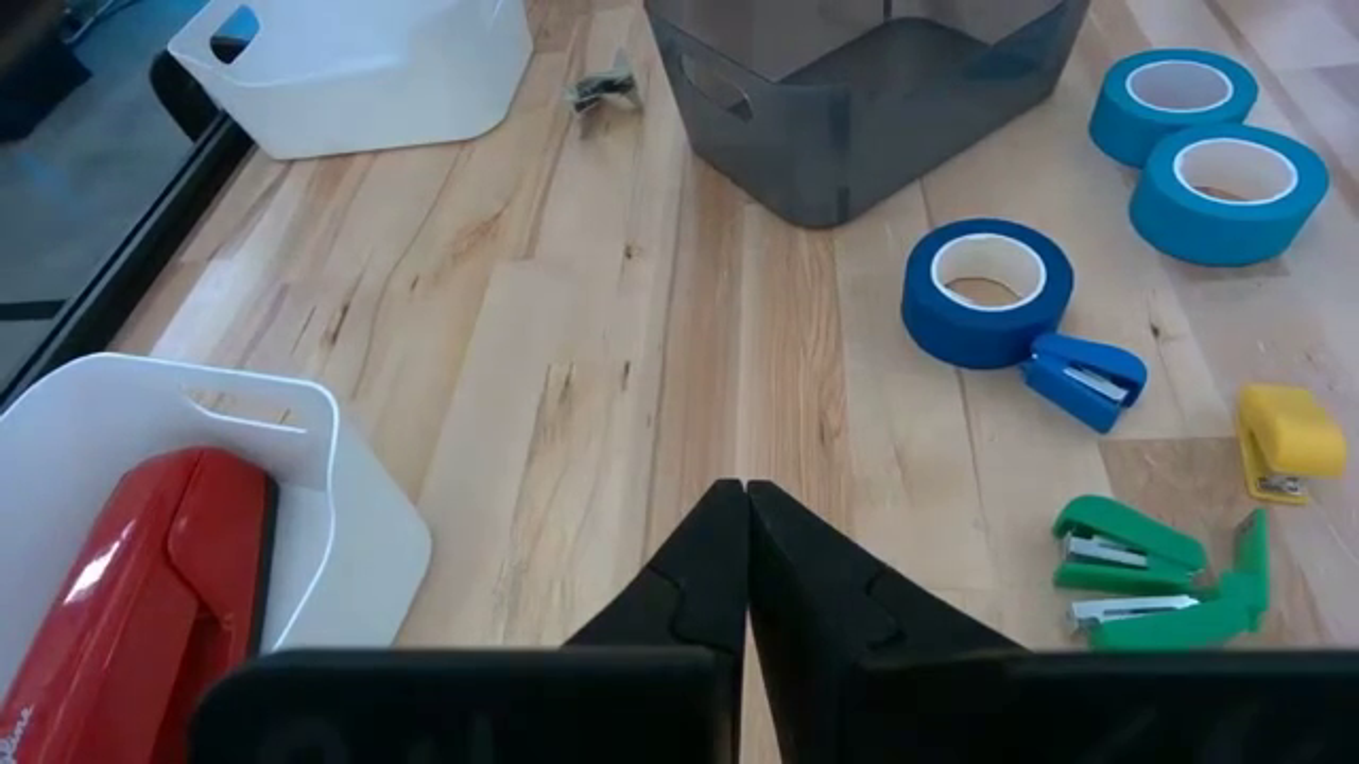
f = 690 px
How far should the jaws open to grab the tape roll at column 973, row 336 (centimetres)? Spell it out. Six centimetres.
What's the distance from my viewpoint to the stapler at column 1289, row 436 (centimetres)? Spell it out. Twenty-one centimetres.
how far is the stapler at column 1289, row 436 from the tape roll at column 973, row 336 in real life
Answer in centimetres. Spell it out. Ten centimetres.
